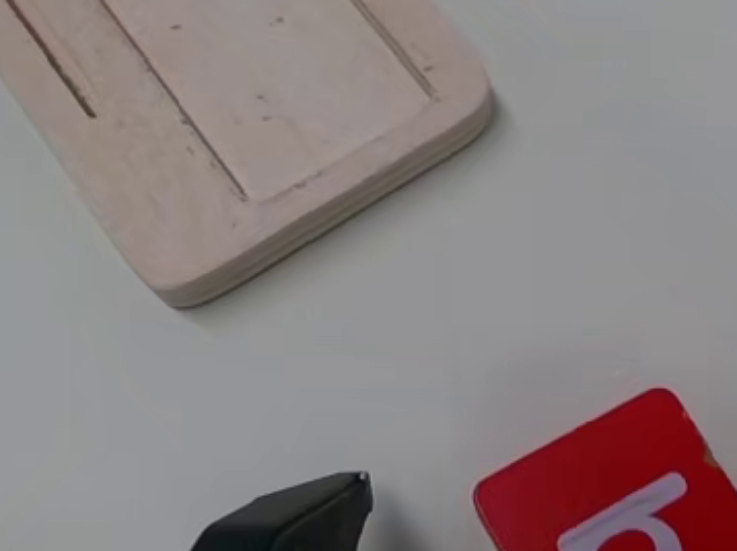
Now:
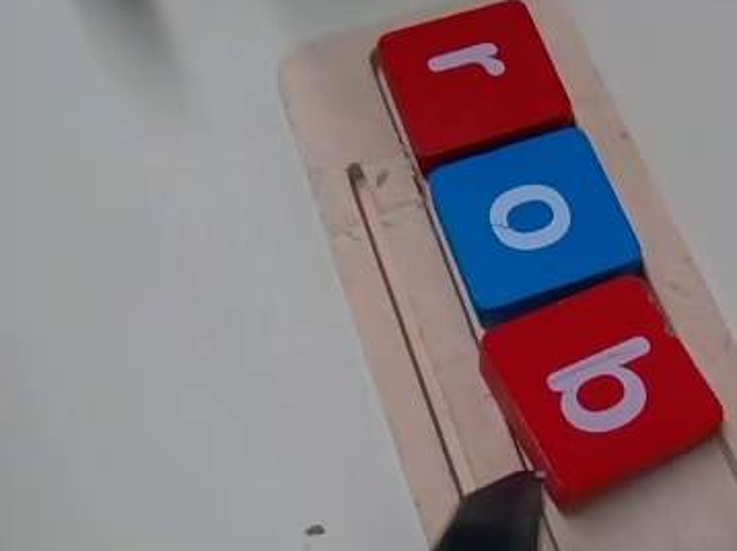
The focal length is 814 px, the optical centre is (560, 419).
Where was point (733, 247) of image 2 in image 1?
out of view
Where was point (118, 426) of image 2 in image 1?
out of view
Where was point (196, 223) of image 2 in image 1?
out of view
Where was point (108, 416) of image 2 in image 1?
out of view
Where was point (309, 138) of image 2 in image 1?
out of view
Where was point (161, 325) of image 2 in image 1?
out of view
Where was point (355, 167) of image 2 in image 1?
out of view
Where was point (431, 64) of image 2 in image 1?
out of view
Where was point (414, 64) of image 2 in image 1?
out of view
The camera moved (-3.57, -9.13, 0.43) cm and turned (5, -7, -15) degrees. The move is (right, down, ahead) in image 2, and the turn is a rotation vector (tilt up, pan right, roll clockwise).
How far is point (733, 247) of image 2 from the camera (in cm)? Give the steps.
In image 1: out of view, so can't triangulate
Depth: about 16.5 cm
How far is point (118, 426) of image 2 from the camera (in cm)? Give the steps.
In image 1: out of view, so can't triangulate
Depth: about 14.8 cm
